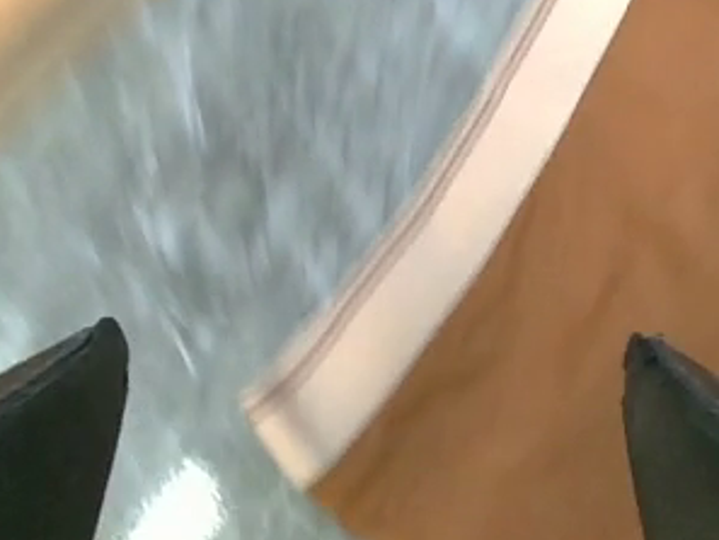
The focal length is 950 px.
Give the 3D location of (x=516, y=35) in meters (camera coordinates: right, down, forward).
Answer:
(0.063, -0.094, 0.373)

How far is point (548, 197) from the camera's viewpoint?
0.351 meters

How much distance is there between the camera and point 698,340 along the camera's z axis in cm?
33.6

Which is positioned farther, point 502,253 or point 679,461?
point 502,253

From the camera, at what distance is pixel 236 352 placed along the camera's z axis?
342mm

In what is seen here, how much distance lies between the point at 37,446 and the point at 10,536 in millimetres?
11

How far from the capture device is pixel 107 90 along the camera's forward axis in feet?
1.200

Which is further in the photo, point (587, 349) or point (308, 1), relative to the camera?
point (308, 1)

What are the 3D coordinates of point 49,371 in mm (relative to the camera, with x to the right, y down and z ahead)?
(-40, 13, 125)

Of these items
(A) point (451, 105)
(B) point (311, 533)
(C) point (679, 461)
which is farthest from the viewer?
(A) point (451, 105)

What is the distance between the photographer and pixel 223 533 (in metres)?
0.326

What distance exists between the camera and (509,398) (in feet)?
1.089

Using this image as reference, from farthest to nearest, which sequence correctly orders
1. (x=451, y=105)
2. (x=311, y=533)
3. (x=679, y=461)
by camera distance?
(x=451, y=105) > (x=311, y=533) > (x=679, y=461)

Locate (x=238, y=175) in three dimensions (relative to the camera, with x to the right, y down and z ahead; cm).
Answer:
(-4.5, -3.6, 35.8)

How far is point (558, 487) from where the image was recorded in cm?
32.4

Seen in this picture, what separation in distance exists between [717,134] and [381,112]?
12.9 cm

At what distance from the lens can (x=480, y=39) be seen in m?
0.373

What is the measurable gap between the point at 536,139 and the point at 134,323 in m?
0.164

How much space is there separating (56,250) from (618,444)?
21.2 centimetres

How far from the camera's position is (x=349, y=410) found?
337 millimetres

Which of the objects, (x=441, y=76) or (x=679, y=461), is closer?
(x=679, y=461)

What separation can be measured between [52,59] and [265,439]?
0.524ft

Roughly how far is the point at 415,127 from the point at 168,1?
0.110m
